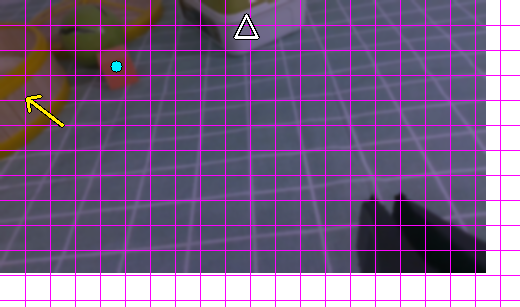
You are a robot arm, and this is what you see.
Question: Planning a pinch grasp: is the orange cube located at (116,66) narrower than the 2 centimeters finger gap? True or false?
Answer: False

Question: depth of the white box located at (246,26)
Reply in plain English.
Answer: The white box located at (246,26) has a depth from the camera of 41.6 centimeters.

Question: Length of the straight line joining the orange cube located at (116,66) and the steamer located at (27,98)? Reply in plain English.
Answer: distance from the orange cube located at (116,66) to the steamer located at (27,98) is roughly 9.9 centimeters

